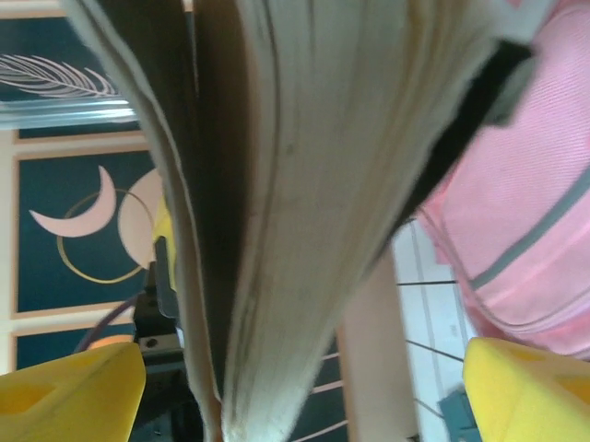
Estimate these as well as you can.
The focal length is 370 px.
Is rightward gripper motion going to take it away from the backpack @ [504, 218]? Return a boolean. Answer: false
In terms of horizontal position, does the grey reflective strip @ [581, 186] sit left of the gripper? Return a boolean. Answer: false
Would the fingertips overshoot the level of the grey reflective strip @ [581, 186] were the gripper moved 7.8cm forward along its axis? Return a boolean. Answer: false
